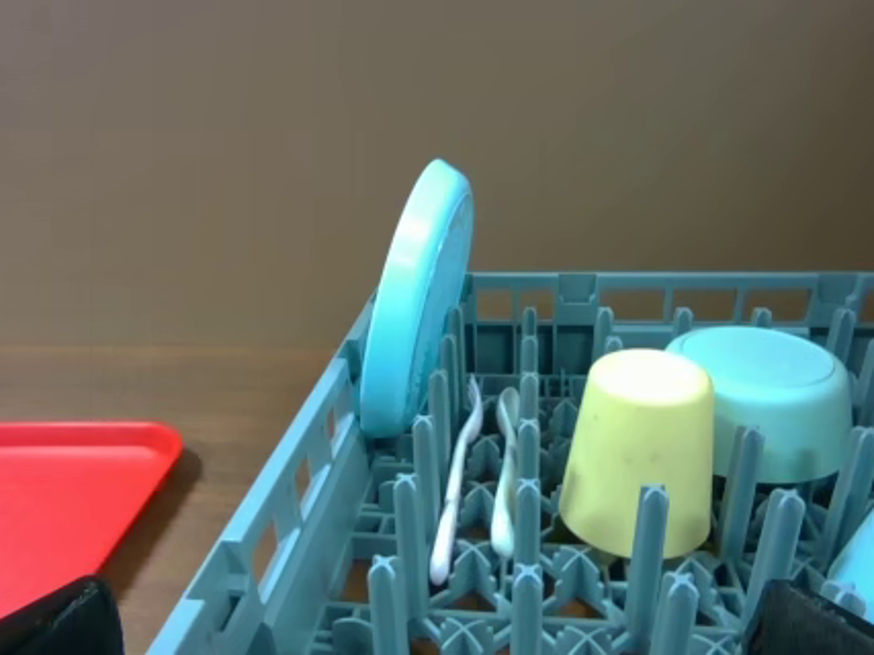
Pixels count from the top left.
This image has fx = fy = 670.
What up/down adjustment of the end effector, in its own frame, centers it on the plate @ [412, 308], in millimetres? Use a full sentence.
For the arm to point straight at the plate @ [412, 308], its up/down shift in the gripper's frame is 45 mm down.
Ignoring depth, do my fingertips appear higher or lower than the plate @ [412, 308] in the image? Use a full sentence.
In the image, the fingertips appear lower than the plate @ [412, 308].
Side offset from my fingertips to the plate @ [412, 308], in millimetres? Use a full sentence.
Laterally, the plate @ [412, 308] lies away from the gripper tips by 15 mm to the left.
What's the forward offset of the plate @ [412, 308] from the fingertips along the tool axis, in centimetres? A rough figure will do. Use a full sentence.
Only counting the approach direction, the plate @ [412, 308] is forward of the fingertip plane by 26 cm.
